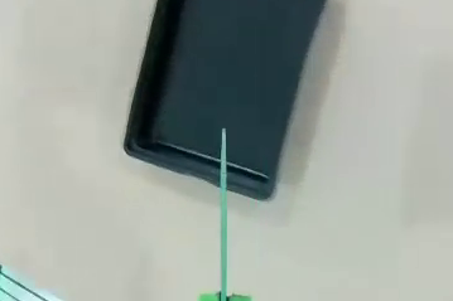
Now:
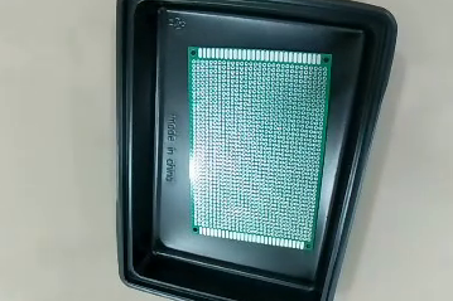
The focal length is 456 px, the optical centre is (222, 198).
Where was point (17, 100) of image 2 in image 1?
[84, 21]
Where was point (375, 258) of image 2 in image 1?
[317, 157]
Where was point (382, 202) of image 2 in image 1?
[325, 109]
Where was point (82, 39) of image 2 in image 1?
out of view
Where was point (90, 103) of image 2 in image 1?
[135, 26]
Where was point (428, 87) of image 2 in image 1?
[361, 27]
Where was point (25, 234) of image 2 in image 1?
[56, 127]
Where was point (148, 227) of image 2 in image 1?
[152, 116]
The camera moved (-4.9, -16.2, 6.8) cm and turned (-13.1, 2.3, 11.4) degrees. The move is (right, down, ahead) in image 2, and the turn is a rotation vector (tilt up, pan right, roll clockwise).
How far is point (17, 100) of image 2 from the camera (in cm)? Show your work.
In image 1: (84, 21)
Lens distortion: too large to triangulate
Depth by eye ≈ 29.1 cm
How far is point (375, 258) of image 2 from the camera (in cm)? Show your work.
In image 1: (317, 157)
Lens distortion: too large to triangulate
Depth by eye ≈ 27.1 cm
